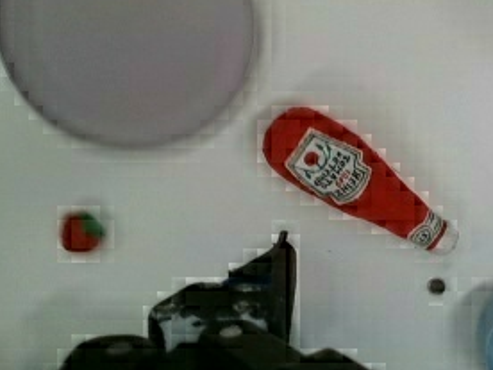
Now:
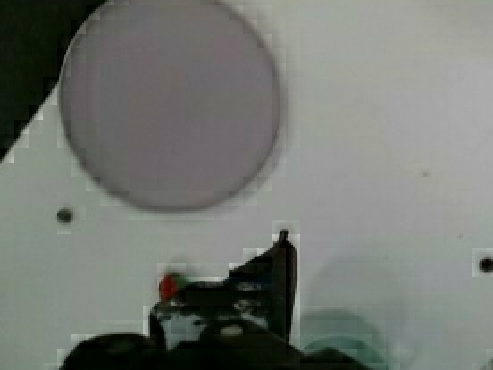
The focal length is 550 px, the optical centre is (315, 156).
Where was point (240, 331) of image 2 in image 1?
on the gripper
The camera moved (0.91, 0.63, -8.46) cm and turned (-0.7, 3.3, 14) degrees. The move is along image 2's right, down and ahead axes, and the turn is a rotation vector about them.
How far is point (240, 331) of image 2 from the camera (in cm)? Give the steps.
Match in image 1: it moves with the camera, so can't triangulate
Estimated depth ≈ 10.0 cm
